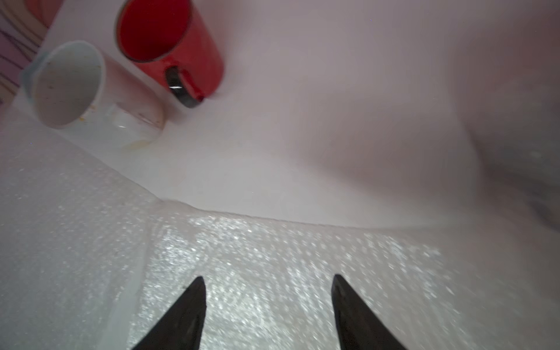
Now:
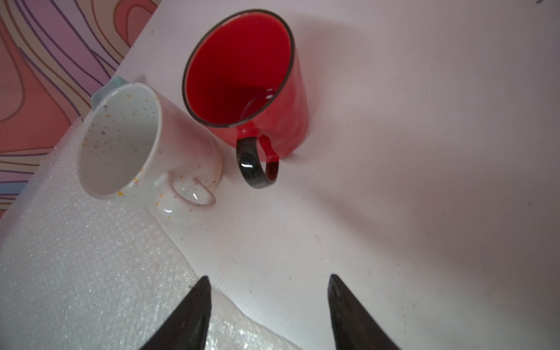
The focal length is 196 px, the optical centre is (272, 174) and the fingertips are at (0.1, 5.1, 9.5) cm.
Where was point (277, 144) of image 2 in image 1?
[198, 80]
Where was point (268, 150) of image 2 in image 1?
[192, 84]
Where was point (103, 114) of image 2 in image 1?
[48, 71]
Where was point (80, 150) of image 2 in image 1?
[33, 101]
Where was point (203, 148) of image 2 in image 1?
[142, 91]
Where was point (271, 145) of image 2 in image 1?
[193, 80]
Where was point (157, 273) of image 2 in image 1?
[123, 206]
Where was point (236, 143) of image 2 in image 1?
[164, 76]
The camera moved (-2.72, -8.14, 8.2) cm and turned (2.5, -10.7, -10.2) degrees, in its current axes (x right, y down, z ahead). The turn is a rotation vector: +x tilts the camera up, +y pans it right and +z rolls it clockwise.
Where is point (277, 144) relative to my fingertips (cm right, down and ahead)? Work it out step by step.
Match in image 1: (198, 80)
Lens distortion: small, but non-square pixels can throw off triangulation
Depth by eye ≈ 15.8 cm
Right of the camera = (x - centre x) · depth / focal length = (277 - 272) · 15.8 / 196 = 0.4 cm
Down from the camera = (y - centre y) · depth / focal length = (144 - 174) · 15.8 / 196 = -2.4 cm
Offset = (right, down, depth) - fingertips = (0.4, -2.4, 15.8) - (0.1, 5.1, 9.5) = (0.3, -7.5, 6.3) cm
Between the fingers? no
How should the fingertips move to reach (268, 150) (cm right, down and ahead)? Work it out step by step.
Match in image 1: (192, 84)
Lens distortion: small, but non-square pixels can throw off triangulation
Depth by eye ≈ 15.3 cm
Right of the camera = (x - centre x) · depth / focal length = (268 - 272) · 15.3 / 196 = -0.3 cm
Down from the camera = (y - centre y) · depth / focal length = (150 - 174) · 15.3 / 196 = -1.9 cm
Offset = (right, down, depth) - fingertips = (-0.3, -1.9, 15.3) - (0.1, 5.1, 9.5) = (-0.4, -7.0, 5.8) cm
Between the fingers? no
